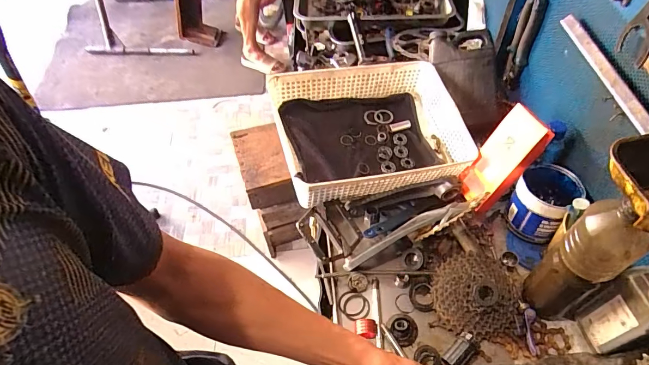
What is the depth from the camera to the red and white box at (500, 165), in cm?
64.8
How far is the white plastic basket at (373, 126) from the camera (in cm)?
69.5
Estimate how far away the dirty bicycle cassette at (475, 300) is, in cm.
57.1
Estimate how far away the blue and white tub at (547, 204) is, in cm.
63.9
